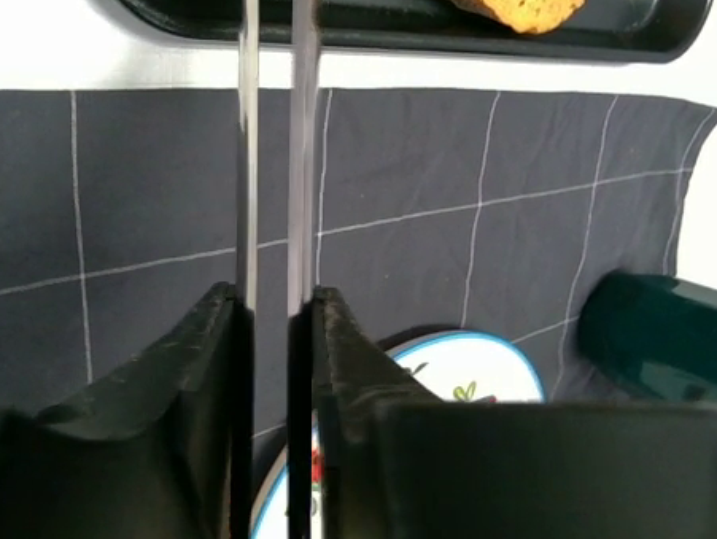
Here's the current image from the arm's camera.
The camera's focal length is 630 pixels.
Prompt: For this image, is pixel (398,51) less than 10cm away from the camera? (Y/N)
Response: N.

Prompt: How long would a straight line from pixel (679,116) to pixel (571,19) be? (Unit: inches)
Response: 5.4in.

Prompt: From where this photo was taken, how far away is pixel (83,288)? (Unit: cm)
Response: 20.7cm.

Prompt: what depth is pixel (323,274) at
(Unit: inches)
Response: 10.7in.

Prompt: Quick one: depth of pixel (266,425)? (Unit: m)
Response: 0.276m.

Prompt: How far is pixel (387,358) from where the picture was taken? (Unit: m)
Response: 0.099m.

